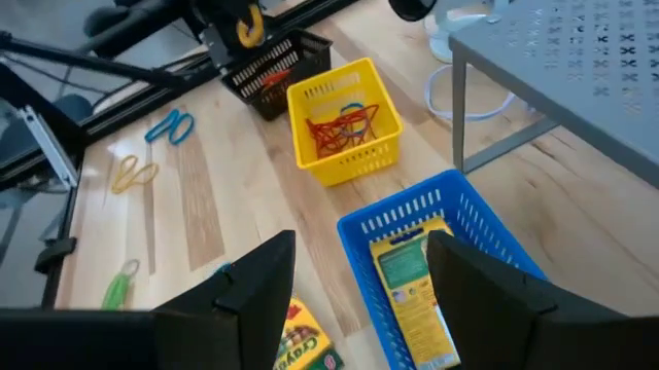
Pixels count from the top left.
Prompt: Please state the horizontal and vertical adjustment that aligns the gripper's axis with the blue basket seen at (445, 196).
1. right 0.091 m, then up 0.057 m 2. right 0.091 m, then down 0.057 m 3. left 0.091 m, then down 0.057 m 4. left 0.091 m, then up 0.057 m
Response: 2

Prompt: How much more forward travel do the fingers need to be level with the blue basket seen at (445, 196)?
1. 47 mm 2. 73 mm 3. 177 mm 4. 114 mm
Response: 3

